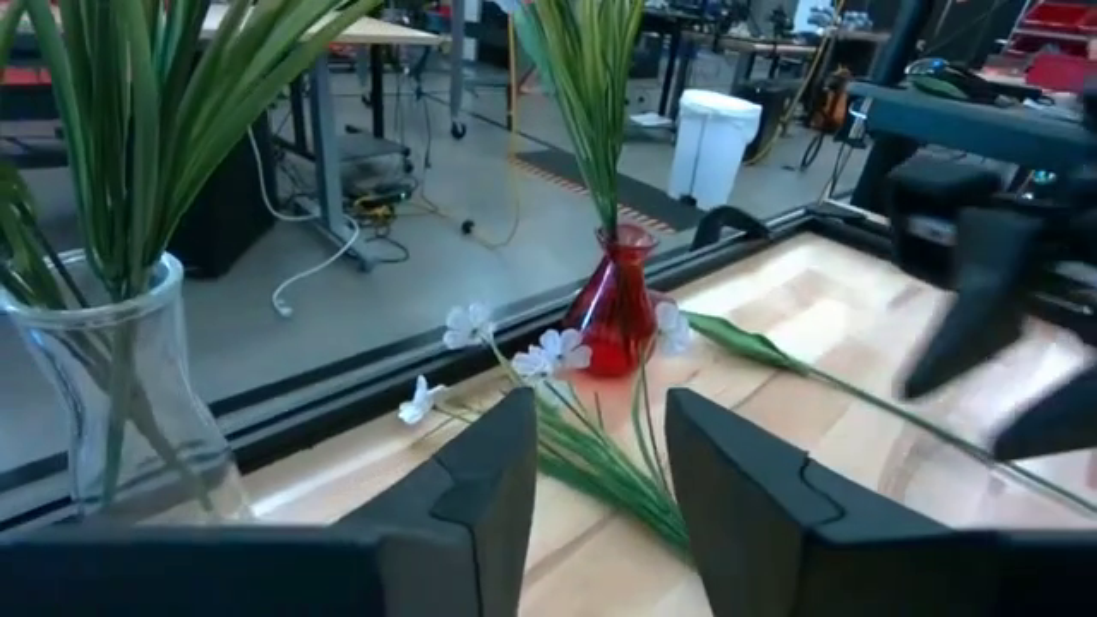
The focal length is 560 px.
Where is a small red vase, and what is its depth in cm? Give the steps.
Pixel: (611, 314)
Endpoints: (591, 373), (646, 231)
Span in pixels = √((646 - 591)² + (373 - 231)²) = 152 px
Real span ≈ 10.5 cm
Distance from the camera = focal length · real span / span in pixels = 560 · 10.5 / 152 = 38.7 cm
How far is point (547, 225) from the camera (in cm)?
286.4
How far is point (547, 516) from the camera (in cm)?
28.8
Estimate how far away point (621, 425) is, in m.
0.355
